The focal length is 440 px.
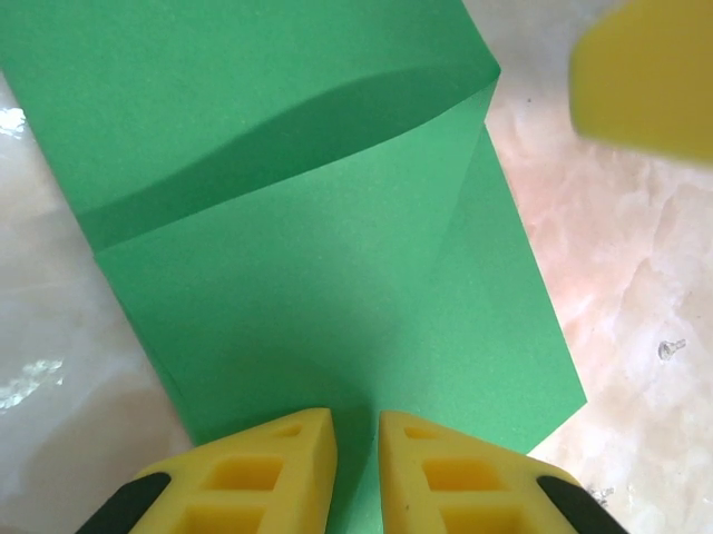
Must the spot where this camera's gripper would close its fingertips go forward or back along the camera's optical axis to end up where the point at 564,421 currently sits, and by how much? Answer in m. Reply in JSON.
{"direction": "forward", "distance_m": 0.028}

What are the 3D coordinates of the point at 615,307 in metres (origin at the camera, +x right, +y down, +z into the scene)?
(0.080, 0.011, 0.131)

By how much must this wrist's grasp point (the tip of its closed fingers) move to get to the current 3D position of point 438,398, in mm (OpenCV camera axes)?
(21, -3, 12)

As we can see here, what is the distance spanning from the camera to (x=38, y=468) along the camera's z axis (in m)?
0.074

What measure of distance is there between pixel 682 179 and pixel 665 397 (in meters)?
0.072

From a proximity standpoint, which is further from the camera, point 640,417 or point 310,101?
point 640,417

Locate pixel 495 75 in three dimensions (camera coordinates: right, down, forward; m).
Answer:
(0.038, -0.052, 0.115)

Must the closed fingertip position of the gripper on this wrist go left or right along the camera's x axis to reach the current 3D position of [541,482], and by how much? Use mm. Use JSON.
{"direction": "right", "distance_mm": 27}

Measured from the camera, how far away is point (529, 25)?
120 millimetres

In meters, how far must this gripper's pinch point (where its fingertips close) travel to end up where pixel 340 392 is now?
0.008

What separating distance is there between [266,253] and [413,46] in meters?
0.062

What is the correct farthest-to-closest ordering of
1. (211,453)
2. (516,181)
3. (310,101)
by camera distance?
(516,181)
(310,101)
(211,453)

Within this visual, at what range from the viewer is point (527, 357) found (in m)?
0.117

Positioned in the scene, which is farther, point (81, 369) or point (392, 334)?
point (392, 334)

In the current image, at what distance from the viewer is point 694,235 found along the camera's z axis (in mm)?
147

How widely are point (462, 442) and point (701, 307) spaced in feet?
0.413

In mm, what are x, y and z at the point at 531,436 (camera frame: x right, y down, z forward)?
(49, 45, 117)

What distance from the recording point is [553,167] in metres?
0.122

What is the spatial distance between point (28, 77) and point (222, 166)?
0.035 meters

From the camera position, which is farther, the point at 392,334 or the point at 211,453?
the point at 392,334

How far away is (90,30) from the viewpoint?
0.078 meters

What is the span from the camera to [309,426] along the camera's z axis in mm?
81

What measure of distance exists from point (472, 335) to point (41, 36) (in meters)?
0.108

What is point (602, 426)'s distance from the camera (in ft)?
0.419

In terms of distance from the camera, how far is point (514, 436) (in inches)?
4.51

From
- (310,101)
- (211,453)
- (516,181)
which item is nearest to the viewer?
(211,453)

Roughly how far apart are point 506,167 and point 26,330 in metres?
0.111
